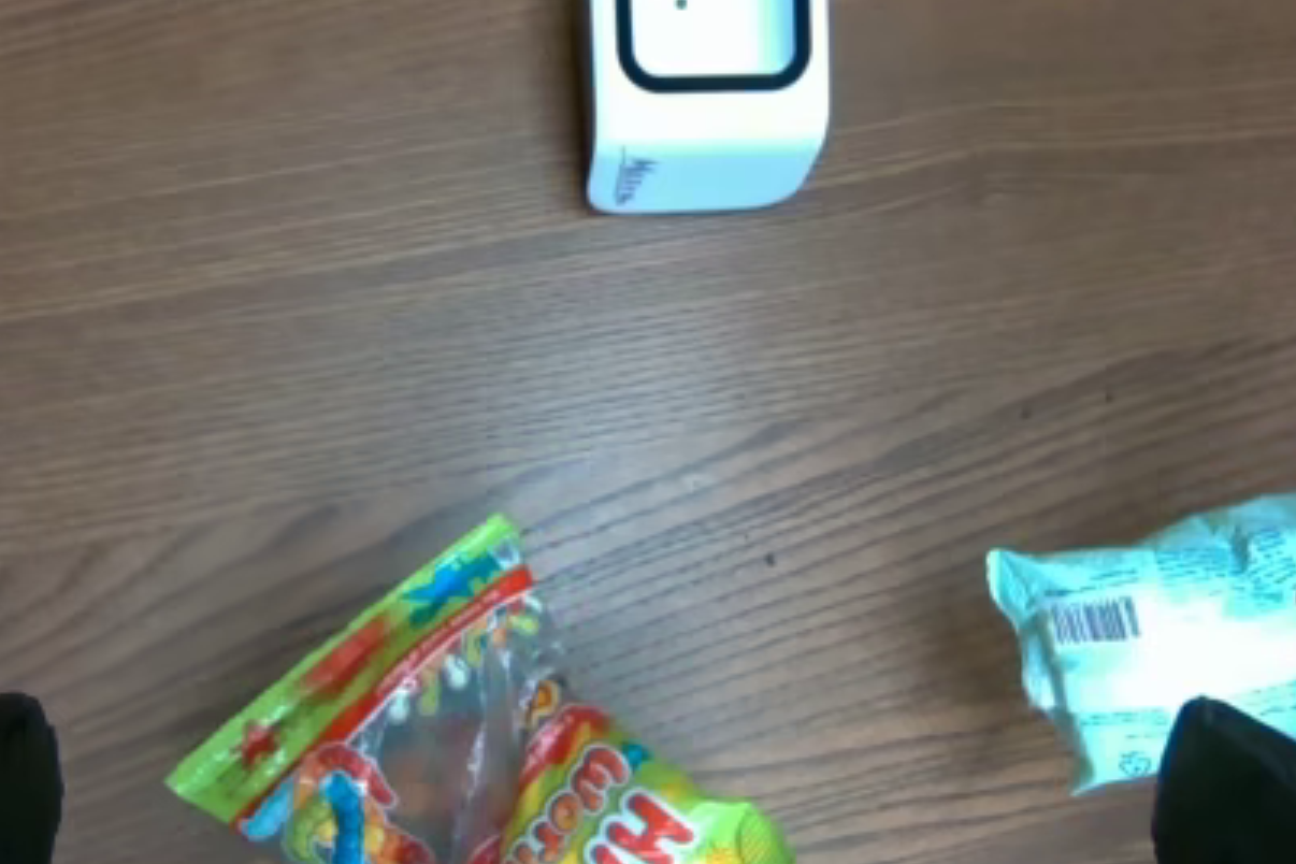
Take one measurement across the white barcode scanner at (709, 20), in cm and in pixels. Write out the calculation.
Actual size ≈ 8.8 cm
Edges: (588, 20), (826, 20)
Size in the image = 826 − 588 = 238 px
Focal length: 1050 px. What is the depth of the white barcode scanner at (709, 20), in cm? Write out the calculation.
Depth = focal length × actual size / size in the image = 1050 × 8.8 / 238 = 38.8 cm
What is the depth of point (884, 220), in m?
0.447
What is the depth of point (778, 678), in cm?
40.0
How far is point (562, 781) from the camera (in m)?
0.333
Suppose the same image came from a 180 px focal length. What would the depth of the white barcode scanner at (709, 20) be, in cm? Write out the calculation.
Depth = focal length × actual size / size in the image = 180 × 8.8 / 238 = 6.7 cm
